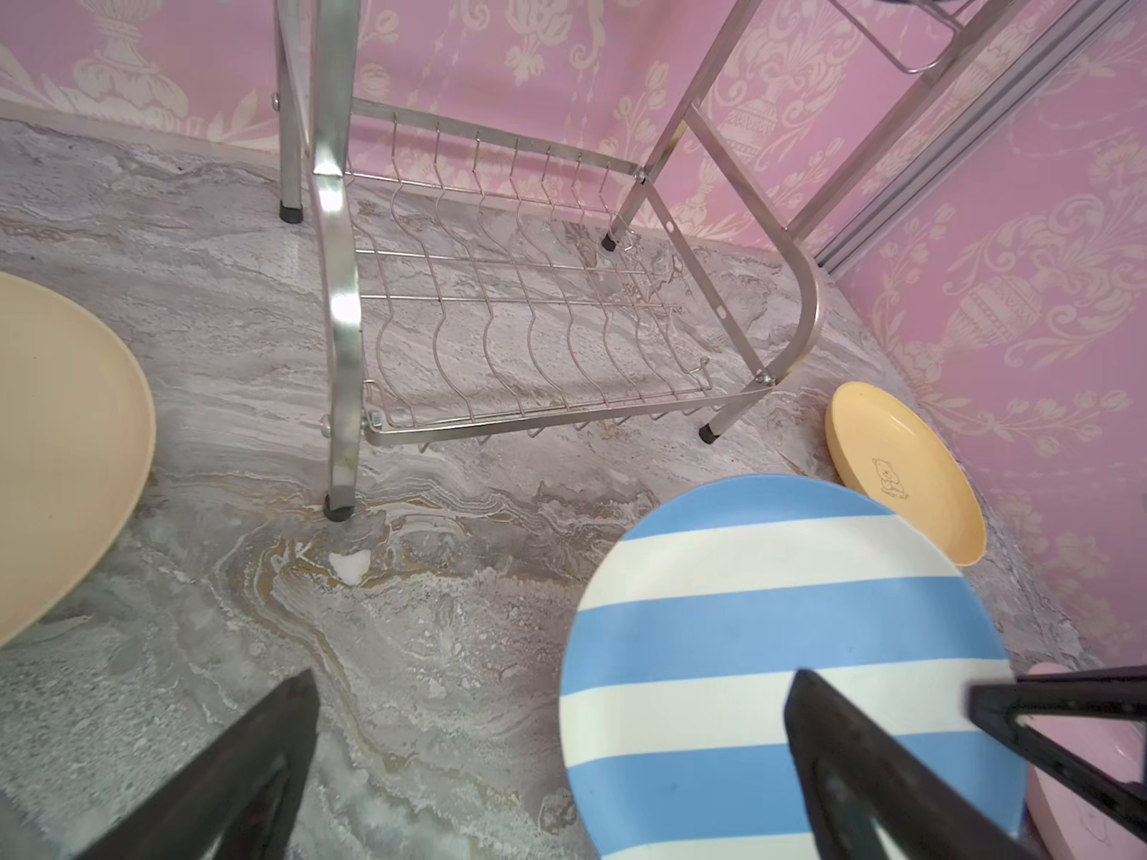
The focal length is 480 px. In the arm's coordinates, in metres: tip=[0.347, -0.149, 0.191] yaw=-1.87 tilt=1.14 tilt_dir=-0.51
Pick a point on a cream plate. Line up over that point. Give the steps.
Cream plate: at (14, 413)
Where the gripper would land: (391, 758)
Error right in the picture ≈ -0.199 m
Error up in the picture ≈ 0.127 m
Picture right, in the arm's axes = (cos(yaw), sin(yaw)) = (cos(-1.87), sin(-1.87)) = (-0.295, -0.956)
Picture up, in the arm's axes = (-sin(yaw), cos(yaw)) = (0.956, -0.295)
Move = error right × picture right + error up × picture up = -0.199 × (-0.295, -0.956) + 0.127 × (0.956, -0.295) = (0.180, 0.153) m
Goal = tip + move = (0.347, -0.149) + (0.180, 0.153) = (0.527, 0.004) m
Length of the move = √(0.180² + 0.153²) = 0.236 m
Lined up to begin with (within 0.02 m)? 0.236 ≥ 0.02, so no
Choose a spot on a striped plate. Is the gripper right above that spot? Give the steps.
Striped plate: at (769, 577)
Where the gripper would land: (391, 758)
Error right in the picture ≈ 0.150 m
Error up in the picture ≈ 0.064 m
Picture right, in the arm's axes = (cos(yaw), sin(yaw)) = (cos(-1.87), sin(-1.87)) = (-0.295, -0.956)
Picture up, in the arm's axes = (-sin(yaw), cos(yaw)) = (0.956, -0.295)
Move = error right × picture right + error up × picture up = 0.150 × (-0.295, -0.956) + 0.064 × (0.956, -0.295) = (0.017, -0.162) m
Goal = tip + move = (0.347, -0.149) + (0.017, -0.162) = (0.364, -0.311) m
Length of the move = √(0.017² + (-0.162)²) = 0.163 m
Lined up (within 0.02 m)? 0.163 ≥ 0.02, so no
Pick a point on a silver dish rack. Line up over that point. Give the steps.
Silver dish rack: at (511, 279)
Where the gripper would land: (391, 758)
Error right in the picture ≈ 0.045 m
Error up in the picture ≈ 0.342 m
Picture right, in the arm's axes = (cos(yaw), sin(yaw)) = (cos(-1.87), sin(-1.87)) = (-0.295, -0.956)
Picture up, in the arm's axes = (-sin(yaw), cos(yaw)) = (0.956, -0.295)
Move = error right × picture right + error up × picture up = 0.045 × (-0.295, -0.956) + 0.342 × (0.956, -0.295) = (0.314, -0.144) m
Goal = tip + move = (0.347, -0.149) + (0.314, -0.144) = (0.661, -0.293) m
Length of the move = √(0.314² + (-0.144)²) = 0.345 m
Lined up to begin with (within 0.02 m)? 0.345 ≥ 0.02, so no
